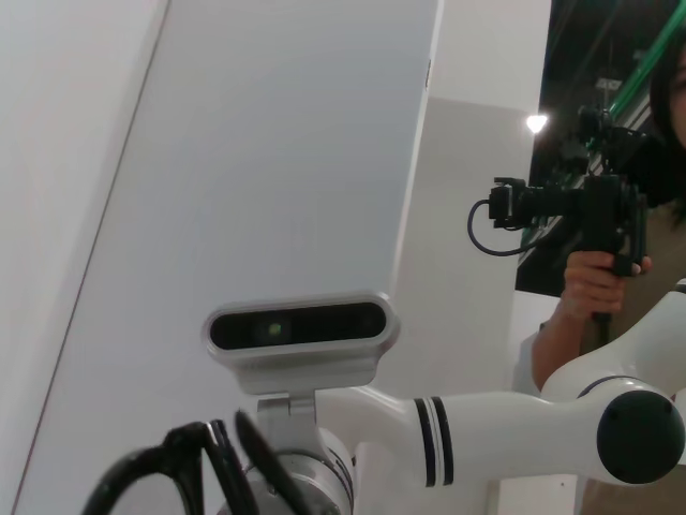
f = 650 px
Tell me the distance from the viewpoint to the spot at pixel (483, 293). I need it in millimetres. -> Roughly 1658mm from the viewpoint.
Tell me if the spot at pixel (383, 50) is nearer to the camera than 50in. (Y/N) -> Y
